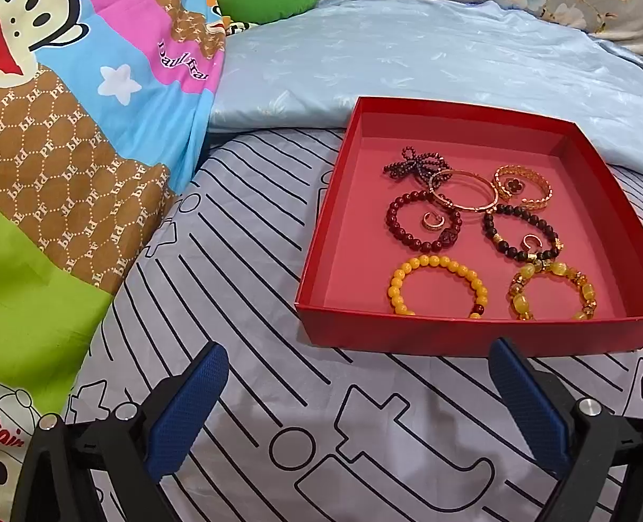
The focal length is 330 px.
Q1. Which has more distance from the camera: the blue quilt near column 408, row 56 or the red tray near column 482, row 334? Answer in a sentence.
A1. The blue quilt is deeper.

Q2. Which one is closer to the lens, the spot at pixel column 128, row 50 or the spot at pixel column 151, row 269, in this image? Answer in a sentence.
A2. The spot at pixel column 151, row 269 sits closer.

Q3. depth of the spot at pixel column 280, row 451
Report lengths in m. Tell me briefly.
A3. Looks like 0.155 m.

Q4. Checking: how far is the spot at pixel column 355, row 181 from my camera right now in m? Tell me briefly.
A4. Around 0.281 m.

